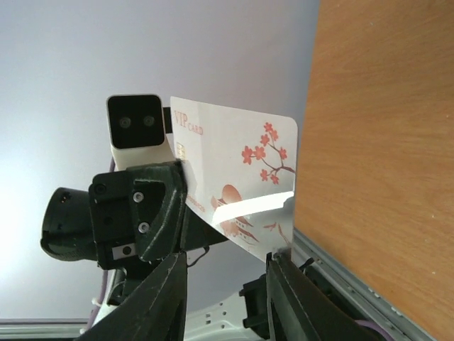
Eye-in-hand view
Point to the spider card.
not in frame
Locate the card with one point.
(241, 178)
